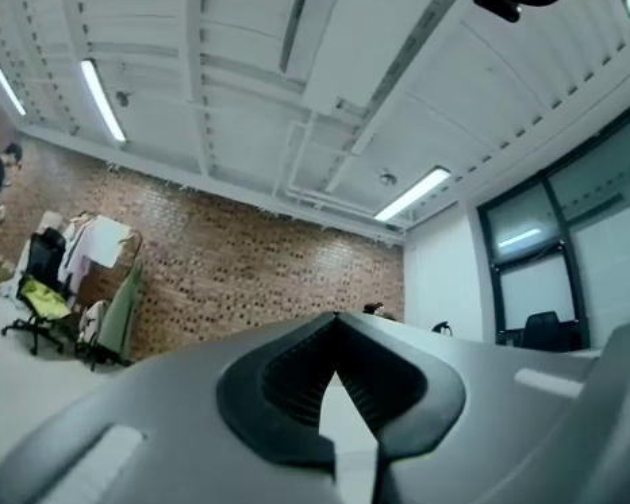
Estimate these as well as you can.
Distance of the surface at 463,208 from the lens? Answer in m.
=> 2.198 meters
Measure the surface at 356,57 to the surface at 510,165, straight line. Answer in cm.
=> 195.3 centimeters
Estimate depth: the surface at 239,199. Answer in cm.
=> 272.6 centimeters
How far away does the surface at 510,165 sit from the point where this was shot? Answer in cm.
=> 147.9 centimeters
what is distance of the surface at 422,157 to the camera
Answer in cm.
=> 194.8 centimeters
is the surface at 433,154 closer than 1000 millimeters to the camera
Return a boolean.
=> false
